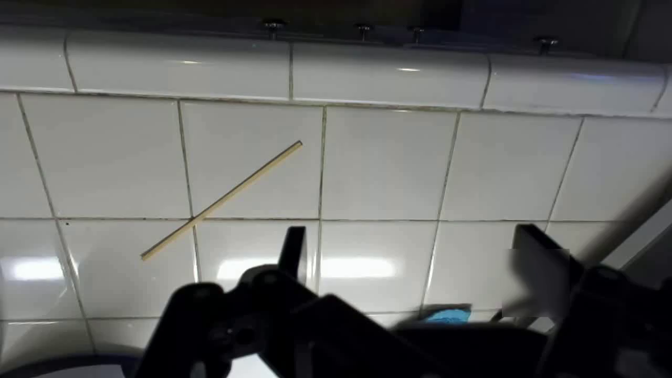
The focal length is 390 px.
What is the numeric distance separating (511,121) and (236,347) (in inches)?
11.37

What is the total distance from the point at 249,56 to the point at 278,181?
103 mm

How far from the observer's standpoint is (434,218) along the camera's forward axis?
357mm

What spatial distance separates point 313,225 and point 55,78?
0.220 m

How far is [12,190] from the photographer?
12.11 inches

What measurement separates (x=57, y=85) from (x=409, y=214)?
29.0 cm

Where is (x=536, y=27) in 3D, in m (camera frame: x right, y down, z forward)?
(0.185, -0.155, 0.361)

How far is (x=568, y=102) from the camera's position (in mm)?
307

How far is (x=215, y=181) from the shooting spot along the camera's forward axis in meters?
0.320

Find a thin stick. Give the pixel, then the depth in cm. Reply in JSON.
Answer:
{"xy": [223, 199], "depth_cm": 32.8}

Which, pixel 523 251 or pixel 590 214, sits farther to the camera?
pixel 590 214

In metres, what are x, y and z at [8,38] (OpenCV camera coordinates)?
(-0.215, -0.100, 0.251)

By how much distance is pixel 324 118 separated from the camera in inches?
11.98

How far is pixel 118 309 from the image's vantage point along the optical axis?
0.368 meters

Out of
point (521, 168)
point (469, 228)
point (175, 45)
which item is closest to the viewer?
point (175, 45)

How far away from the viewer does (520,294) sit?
0.410 m

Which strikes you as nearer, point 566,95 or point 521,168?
point 566,95

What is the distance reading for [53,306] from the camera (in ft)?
1.179
